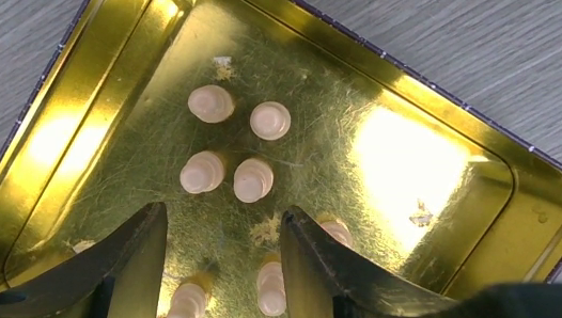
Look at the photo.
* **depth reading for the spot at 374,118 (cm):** 19.3
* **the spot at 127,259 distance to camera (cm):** 9.2
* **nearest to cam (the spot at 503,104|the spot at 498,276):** spot at 498,276
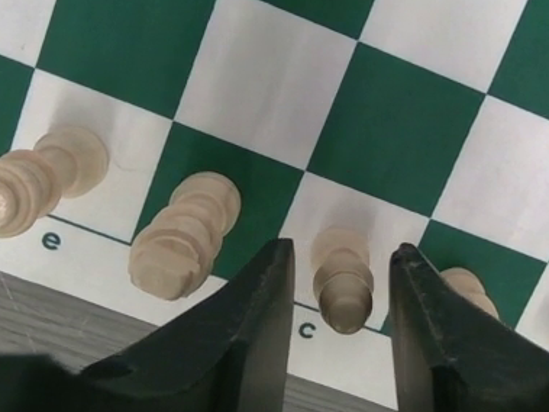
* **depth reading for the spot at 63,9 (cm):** 16.2
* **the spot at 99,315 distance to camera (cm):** 18.5
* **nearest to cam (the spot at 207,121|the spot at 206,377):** spot at 206,377
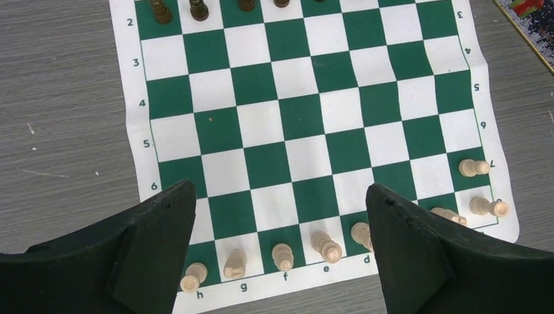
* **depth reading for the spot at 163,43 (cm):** 28.9
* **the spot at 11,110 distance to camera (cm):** 27.9
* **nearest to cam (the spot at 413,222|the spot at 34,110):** spot at 413,222
